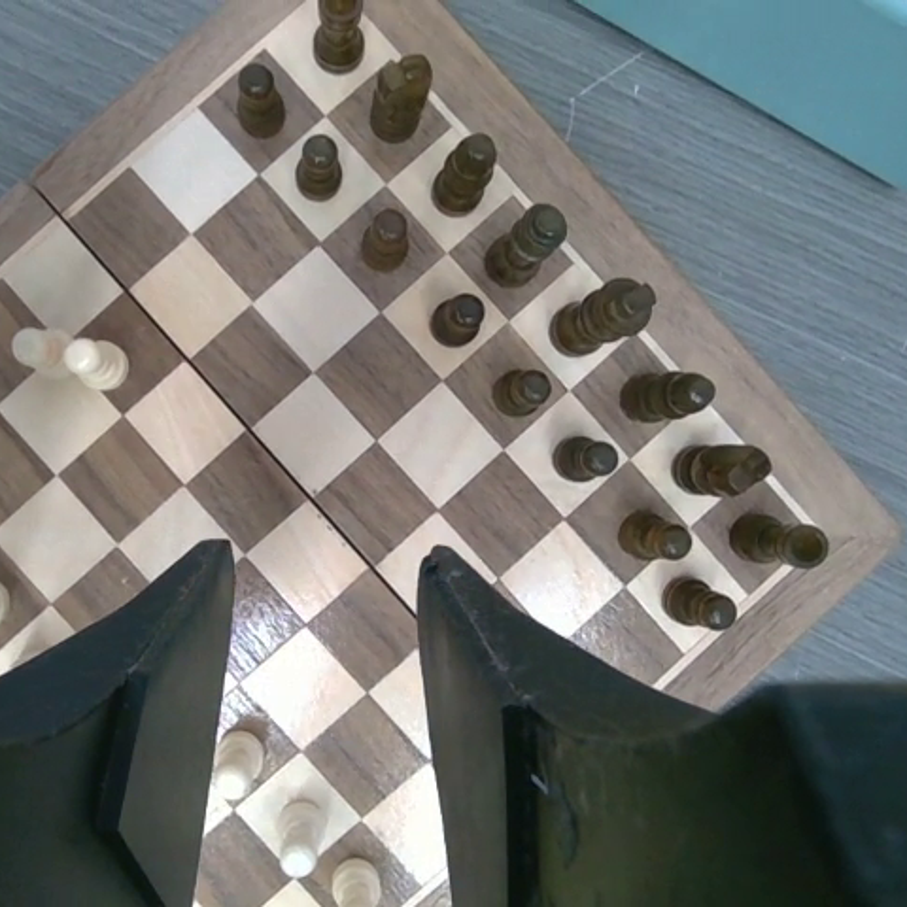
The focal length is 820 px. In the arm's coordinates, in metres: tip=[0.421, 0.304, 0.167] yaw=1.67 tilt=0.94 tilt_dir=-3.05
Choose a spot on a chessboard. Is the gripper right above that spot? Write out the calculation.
Chessboard: pixel (297, 435)
Where the gripper would land: (320, 541)
Gap right in the image ~ -0.008 m
Gap up in the image ~ 0.035 m
Image right, in the arm's axes = (cos(yaw), sin(yaw)) = (cos(1.67), sin(1.67)) = (-0.099, 0.995)
Image up, in the arm's axes = (-sin(yaw), cos(yaw)) = (-0.995, -0.099)
Move = gap right * image right + gap up * image up = -0.008 * (-0.099, 0.995) + 0.035 * (-0.995, -0.099) = (-0.034, -0.011) m
New position = tip + move = (0.421, 0.304) + (-0.034, -0.011) = (0.387, 0.293) m
Length of the move = sqrt((-0.034)**2 + (-0.011)**2) = 0.036 m
Lined up (within 0.02 m)? 0.036 >= 0.02, so no
